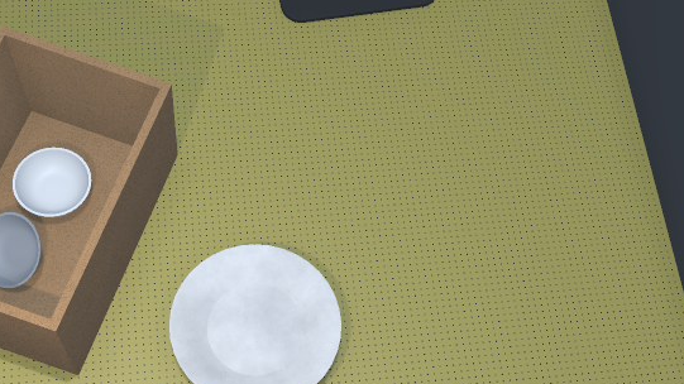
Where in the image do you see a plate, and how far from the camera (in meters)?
(254, 326), 1.154 meters

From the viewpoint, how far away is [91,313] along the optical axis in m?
1.076

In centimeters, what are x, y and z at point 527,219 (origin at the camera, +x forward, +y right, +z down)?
(125.9, 23.6, 3.5)

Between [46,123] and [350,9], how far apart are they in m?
0.429

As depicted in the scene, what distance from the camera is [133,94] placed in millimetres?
1116

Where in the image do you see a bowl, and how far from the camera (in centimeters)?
[52,182], 119.9 centimeters

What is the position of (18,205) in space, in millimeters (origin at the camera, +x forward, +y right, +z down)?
(1186, -388, 16)

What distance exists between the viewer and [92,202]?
1.198 meters

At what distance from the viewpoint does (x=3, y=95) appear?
3.739 feet

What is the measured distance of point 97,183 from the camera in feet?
3.969

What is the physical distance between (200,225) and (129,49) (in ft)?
0.871

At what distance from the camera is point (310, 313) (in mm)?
1164

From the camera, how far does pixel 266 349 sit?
1144 millimetres

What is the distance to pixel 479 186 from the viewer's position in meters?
1.272
